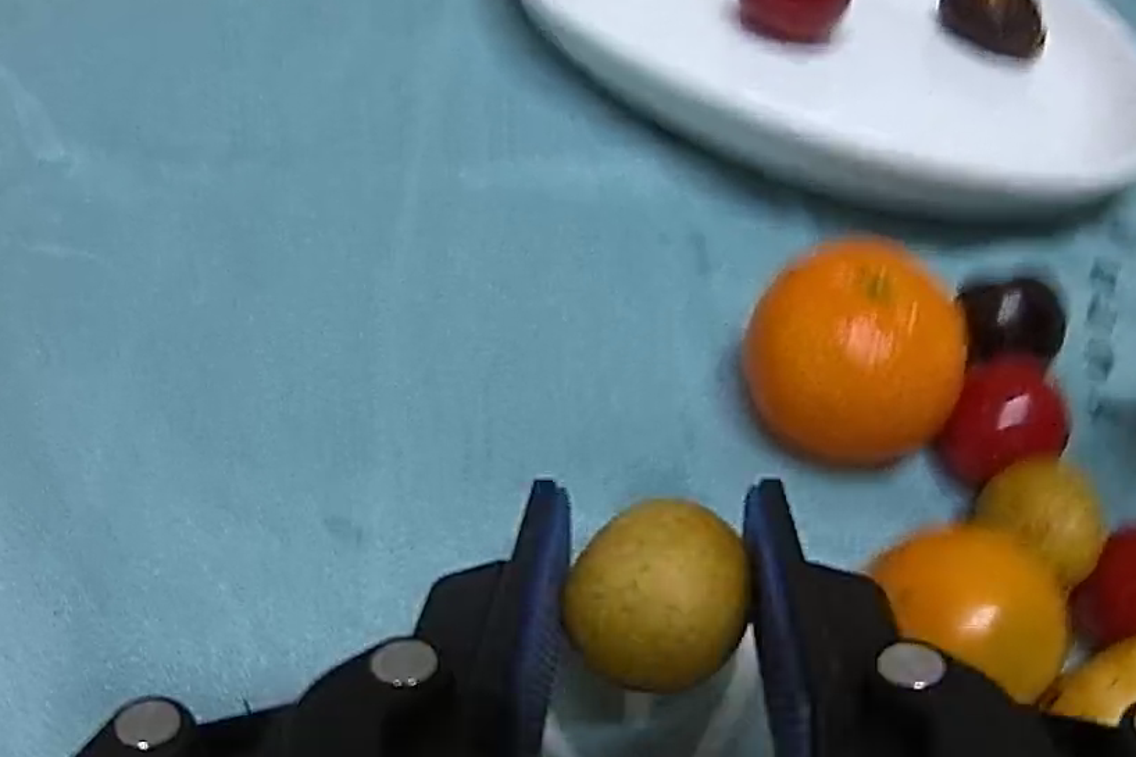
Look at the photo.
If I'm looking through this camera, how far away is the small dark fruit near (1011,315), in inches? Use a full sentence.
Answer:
From the viewpoint of this photo, the small dark fruit near (1011,315) is 7.5 inches away.
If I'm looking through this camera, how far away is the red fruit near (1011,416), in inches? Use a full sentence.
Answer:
From the viewpoint of this photo, the red fruit near (1011,416) is 6.6 inches away.
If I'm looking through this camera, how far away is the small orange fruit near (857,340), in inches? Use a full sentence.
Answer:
From the viewpoint of this photo, the small orange fruit near (857,340) is 6.1 inches away.
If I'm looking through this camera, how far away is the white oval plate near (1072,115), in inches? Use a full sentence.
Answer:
From the viewpoint of this photo, the white oval plate near (1072,115) is 11.5 inches away.
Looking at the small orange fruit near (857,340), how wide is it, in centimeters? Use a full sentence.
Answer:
The breadth of the small orange fruit near (857,340) is about 4.4 centimeters.
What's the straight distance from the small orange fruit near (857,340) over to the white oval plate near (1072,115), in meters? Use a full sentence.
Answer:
The distance from the small orange fruit near (857,340) to the white oval plate near (1072,115) is 0.200 meters.
